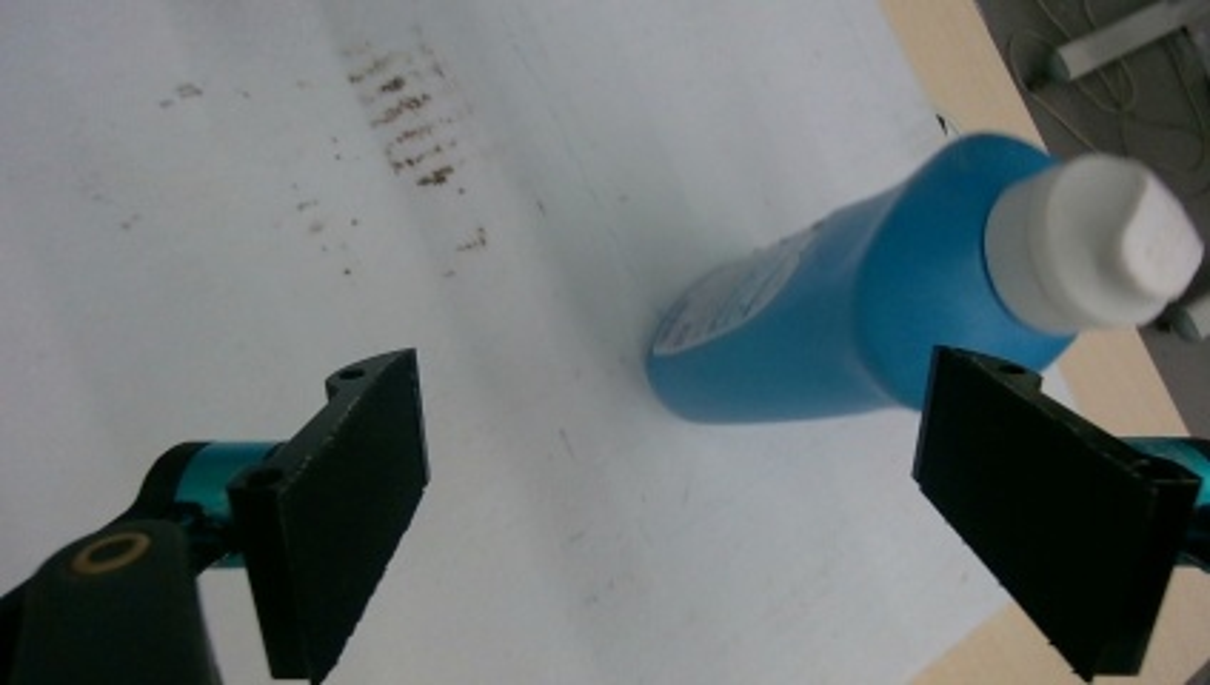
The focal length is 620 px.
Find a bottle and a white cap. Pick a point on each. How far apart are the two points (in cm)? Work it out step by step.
Bottle: pixel (1020, 249), depth: about 11.8 cm
White cap: pixel (1091, 241), depth: about 11.1 cm
Gap across the image: about 0.8 cm
Depth gap = 11.8 - 11.1 = 0.7 cm
Total distance = sqrt(gap across the image^2 + depth gap^2) = sqrt(0.8^2 + 0.7^2) = 1.1 cm
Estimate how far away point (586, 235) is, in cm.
28.8
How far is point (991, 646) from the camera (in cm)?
31.3
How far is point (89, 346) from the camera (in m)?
0.234
